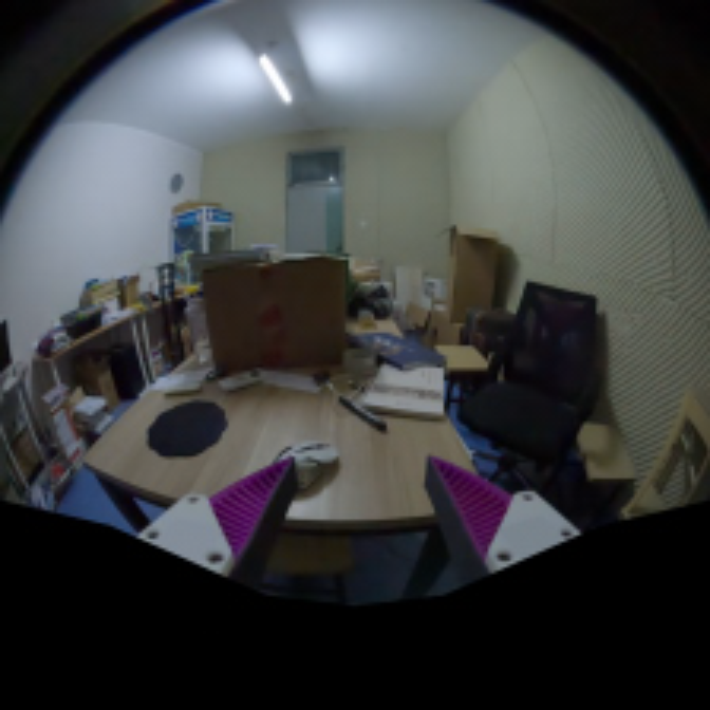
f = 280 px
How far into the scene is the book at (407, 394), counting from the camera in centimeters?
62 cm
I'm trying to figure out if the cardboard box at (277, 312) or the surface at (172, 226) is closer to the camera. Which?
the cardboard box at (277, 312)
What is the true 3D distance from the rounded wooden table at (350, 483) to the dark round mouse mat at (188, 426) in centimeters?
38 cm
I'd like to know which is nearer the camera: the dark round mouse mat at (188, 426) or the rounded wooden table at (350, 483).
the rounded wooden table
